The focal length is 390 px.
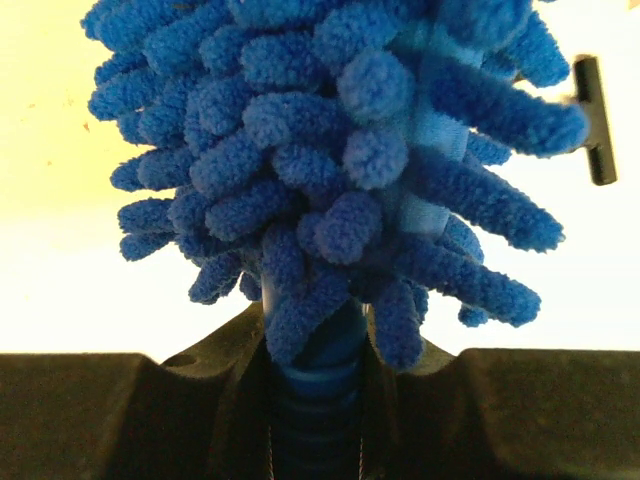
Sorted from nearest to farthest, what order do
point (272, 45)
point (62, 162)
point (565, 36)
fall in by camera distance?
point (272, 45) → point (62, 162) → point (565, 36)

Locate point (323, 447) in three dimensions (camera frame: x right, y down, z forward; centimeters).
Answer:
(0.1, 5.0, 9.5)

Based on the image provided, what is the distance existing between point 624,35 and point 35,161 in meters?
0.450

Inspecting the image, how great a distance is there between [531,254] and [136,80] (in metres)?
0.318

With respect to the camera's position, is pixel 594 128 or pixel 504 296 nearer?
pixel 504 296

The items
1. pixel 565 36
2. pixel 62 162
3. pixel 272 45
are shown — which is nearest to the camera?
pixel 272 45

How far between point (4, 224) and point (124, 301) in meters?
0.092

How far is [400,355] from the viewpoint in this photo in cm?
6.6

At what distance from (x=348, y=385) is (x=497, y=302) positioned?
0.042 m

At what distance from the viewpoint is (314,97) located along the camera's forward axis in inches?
2.51

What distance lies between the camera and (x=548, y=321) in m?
0.322

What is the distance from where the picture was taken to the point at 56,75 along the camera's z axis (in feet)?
0.844

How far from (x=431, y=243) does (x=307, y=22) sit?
0.042m

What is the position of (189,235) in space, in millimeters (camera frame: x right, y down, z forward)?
(-26, -1, 78)

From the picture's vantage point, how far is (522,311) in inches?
2.51

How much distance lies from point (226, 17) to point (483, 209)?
5.5 centimetres

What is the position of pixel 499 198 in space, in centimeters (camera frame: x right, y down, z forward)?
(2.9, -0.7, 6.3)

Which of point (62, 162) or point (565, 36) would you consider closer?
point (62, 162)

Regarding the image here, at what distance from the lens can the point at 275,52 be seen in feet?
0.200

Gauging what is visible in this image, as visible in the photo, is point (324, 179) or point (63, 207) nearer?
point (324, 179)

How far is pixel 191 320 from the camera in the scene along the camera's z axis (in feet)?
0.930

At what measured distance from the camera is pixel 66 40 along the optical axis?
0.841 ft

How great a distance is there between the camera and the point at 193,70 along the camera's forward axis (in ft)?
0.238
